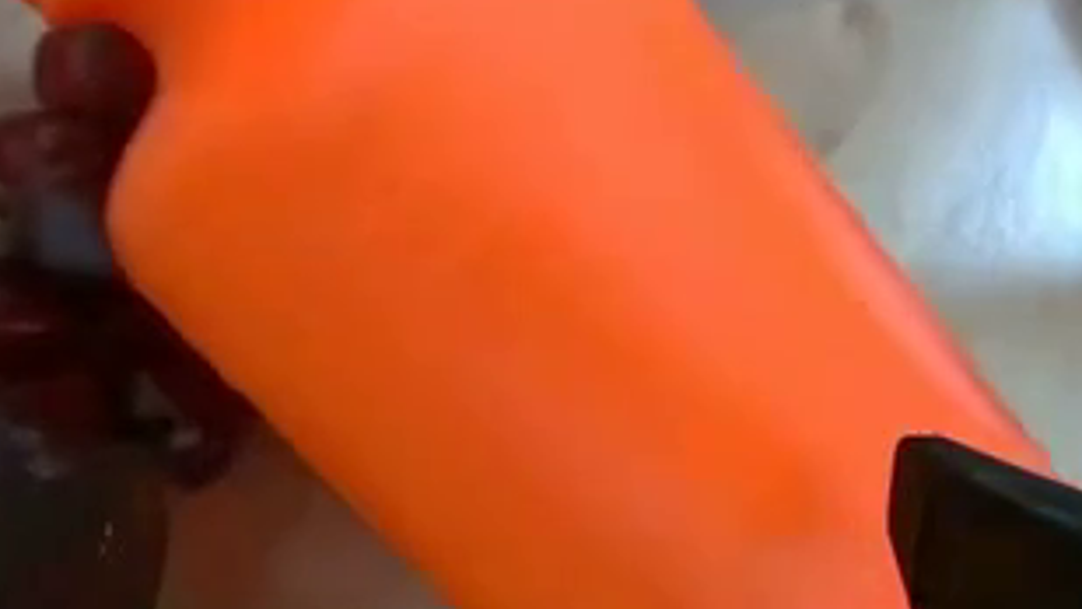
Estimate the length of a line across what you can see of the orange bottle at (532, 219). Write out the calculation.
Real span ≈ 6.6 cm
Edge pixels: (271, 419), (733, 67)
Apparent span = √((733 - 271)² + (419 - 67)²) = 581 px
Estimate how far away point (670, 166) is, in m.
0.120
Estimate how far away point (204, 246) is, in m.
0.122
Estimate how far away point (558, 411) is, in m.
0.122
